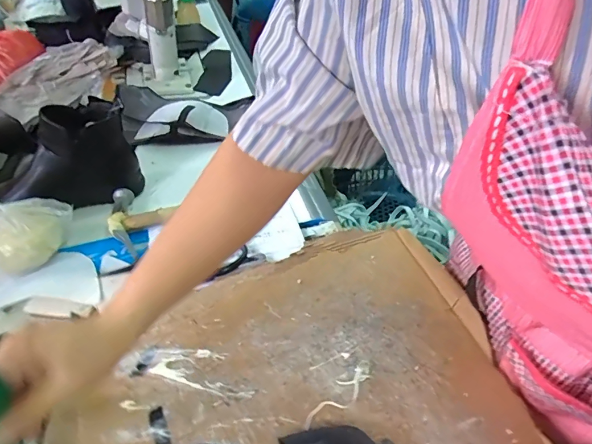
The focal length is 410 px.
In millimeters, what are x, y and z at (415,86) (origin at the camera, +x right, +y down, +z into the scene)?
(66, -76, 231)

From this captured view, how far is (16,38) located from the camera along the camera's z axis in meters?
0.984

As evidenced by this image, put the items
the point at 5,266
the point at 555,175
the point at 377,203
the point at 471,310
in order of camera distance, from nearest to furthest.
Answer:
the point at 555,175 < the point at 471,310 < the point at 5,266 < the point at 377,203

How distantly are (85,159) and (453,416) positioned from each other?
0.554 meters

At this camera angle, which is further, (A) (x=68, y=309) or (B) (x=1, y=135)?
(B) (x=1, y=135)

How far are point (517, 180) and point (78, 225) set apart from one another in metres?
0.572

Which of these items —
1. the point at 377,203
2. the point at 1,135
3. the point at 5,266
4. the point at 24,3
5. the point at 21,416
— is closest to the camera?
the point at 21,416

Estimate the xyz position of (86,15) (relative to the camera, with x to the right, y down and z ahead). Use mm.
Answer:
(-584, -575, 1094)

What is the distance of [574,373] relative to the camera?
35.0 cm

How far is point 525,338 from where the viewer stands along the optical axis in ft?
1.226

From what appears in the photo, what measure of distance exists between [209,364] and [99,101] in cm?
60.3

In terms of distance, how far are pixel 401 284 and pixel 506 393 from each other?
0.148 metres

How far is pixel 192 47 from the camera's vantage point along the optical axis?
102.3 cm

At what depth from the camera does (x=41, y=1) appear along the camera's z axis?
1525mm

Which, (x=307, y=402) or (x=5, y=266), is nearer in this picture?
(x=307, y=402)

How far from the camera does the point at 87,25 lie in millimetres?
1092

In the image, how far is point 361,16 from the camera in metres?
0.227

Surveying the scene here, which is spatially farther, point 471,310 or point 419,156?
point 471,310

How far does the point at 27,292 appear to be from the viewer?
1.608 ft

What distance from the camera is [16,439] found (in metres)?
0.250

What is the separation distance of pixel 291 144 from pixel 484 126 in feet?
0.483

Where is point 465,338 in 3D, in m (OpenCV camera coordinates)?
(0.178, 0.124, 0.440)

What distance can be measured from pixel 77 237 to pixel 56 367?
36.3 centimetres
